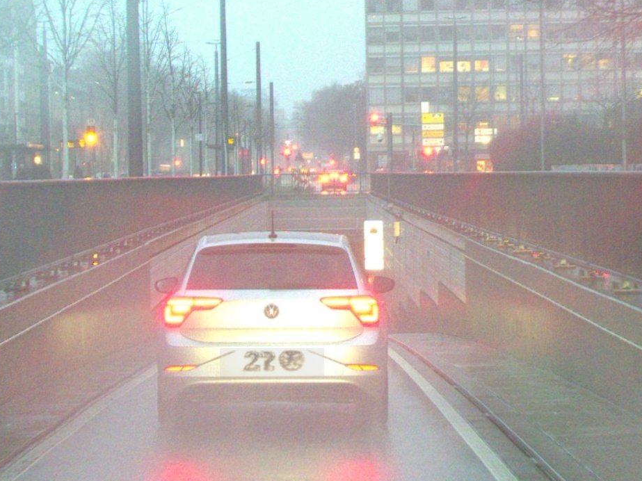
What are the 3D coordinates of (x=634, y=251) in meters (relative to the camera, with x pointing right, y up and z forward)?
(2.69, -0.10, 20.41)

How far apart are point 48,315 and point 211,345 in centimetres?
472

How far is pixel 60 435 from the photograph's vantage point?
1630 centimetres

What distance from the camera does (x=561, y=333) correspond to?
24.9 meters

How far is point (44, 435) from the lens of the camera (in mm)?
16358

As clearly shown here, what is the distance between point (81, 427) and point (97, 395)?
0.62 m

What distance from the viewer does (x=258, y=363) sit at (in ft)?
53.9

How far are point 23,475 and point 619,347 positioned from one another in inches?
300

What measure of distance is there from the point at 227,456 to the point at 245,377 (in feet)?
1.81

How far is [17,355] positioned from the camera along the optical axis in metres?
18.8

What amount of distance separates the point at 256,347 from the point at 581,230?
9.14m

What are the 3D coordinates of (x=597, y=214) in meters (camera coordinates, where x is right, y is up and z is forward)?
(2.69, 0.25, 23.21)

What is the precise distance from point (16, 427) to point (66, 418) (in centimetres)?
36

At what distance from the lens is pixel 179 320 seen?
649 inches

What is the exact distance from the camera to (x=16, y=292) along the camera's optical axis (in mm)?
19639

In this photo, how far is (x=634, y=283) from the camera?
65.7ft

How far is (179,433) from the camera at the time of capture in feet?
53.9

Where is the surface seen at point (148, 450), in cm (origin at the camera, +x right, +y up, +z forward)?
(-118, -142, 1628)
